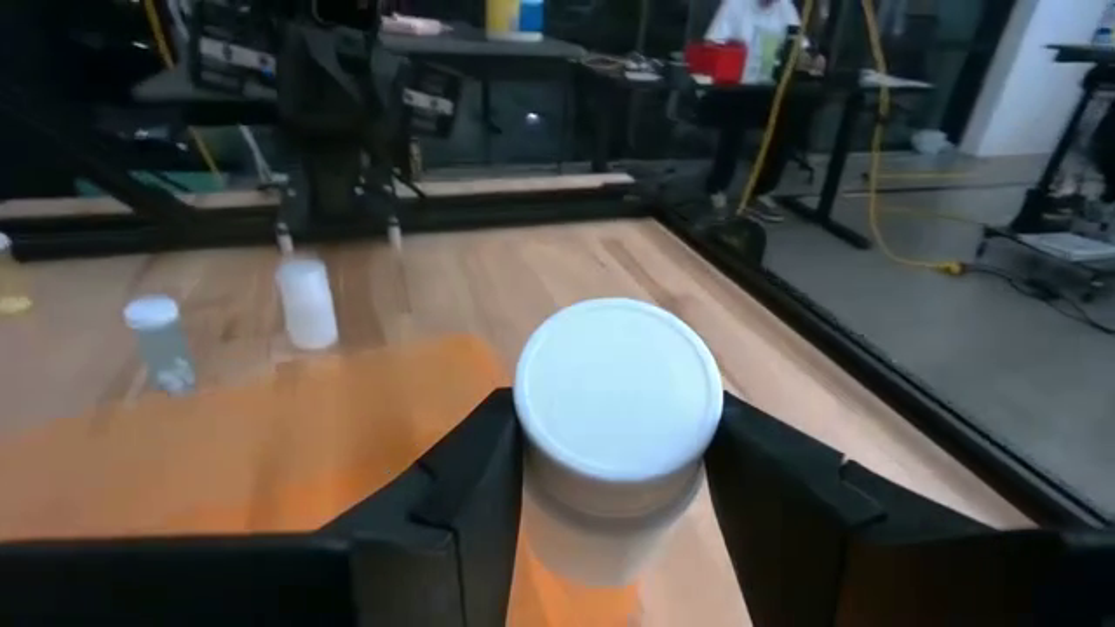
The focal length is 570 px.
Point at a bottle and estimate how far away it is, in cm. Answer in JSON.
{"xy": [13, 288], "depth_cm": 47.3}
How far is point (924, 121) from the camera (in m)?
4.560
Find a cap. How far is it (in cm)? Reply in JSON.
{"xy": [617, 375], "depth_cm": 9.3}
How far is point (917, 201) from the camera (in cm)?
392.5
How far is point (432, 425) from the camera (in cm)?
34.5
